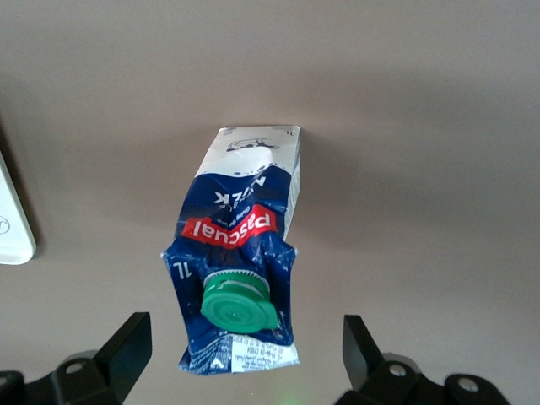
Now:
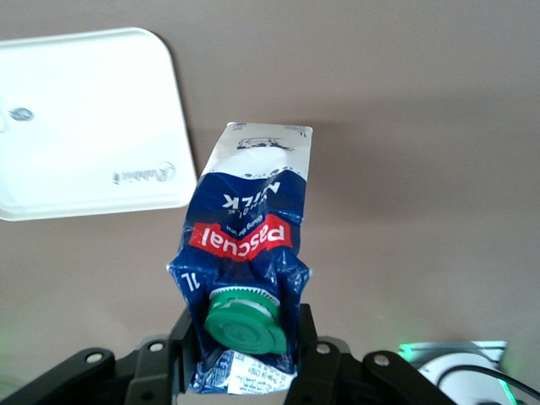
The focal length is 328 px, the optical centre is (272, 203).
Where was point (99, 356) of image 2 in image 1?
on the gripper
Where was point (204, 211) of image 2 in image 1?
moved
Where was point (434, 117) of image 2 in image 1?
[305, 221]
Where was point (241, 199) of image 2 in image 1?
moved
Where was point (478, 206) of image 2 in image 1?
[355, 313]
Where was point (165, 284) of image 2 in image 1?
[16, 330]
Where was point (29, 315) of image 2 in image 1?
out of view
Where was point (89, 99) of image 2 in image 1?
out of view
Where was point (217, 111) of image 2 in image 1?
[53, 173]
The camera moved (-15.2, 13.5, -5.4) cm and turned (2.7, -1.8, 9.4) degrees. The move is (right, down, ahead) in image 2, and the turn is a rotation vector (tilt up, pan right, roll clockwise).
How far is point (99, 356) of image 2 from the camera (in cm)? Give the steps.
Same point in image 1: it moves with the camera, so can't triangulate
Depth by eye ≈ 11.0 cm
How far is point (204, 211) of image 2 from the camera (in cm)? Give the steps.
Same point in image 1: it moved, so can't triangulate
Depth by eye ≈ 16.7 cm
